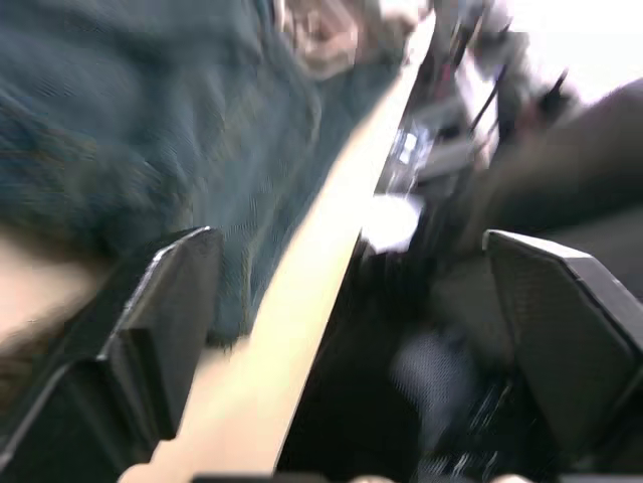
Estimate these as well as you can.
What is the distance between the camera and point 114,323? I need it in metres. 0.058m
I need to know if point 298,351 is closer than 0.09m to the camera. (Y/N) N
